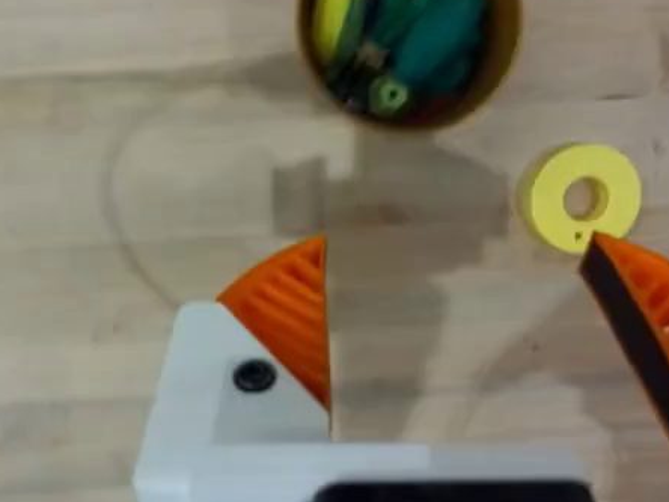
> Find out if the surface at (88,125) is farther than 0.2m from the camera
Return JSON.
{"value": true}
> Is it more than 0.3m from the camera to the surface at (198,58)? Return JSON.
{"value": true}
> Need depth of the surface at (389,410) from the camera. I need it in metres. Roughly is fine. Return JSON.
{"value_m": 0.47}
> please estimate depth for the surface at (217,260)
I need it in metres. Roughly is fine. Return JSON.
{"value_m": 0.46}
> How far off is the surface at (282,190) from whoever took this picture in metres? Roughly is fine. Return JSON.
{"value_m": 0.45}
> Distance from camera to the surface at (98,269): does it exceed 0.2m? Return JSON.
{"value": true}
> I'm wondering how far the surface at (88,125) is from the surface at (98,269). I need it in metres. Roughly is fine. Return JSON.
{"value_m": 0.12}
